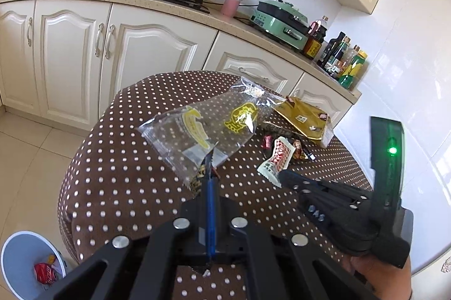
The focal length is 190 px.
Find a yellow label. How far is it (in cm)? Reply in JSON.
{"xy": [244, 114], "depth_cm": 27.0}
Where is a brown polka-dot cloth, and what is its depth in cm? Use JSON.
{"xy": [118, 188], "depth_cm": 14.5}
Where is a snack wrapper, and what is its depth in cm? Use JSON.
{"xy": [221, 123], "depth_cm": 25.5}
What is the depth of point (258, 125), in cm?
27.1
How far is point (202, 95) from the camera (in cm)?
31.2
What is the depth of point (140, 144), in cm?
18.9
